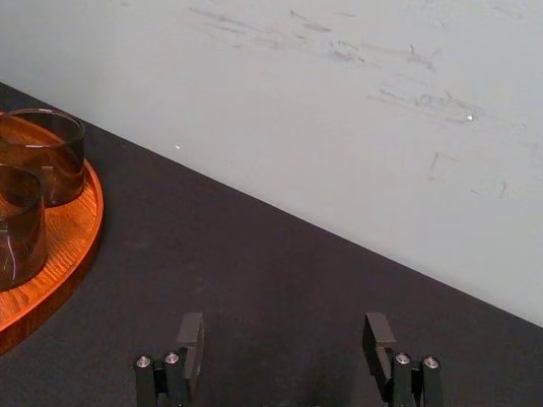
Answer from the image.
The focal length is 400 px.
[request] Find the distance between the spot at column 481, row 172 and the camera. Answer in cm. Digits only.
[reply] 34.7
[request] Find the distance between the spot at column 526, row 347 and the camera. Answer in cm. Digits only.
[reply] 34.5
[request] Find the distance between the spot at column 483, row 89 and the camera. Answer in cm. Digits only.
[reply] 32.2
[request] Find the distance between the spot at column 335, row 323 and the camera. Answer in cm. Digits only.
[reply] 31.3
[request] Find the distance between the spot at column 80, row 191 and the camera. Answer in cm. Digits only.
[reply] 34.9
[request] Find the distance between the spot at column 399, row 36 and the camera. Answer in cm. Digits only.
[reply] 32.8
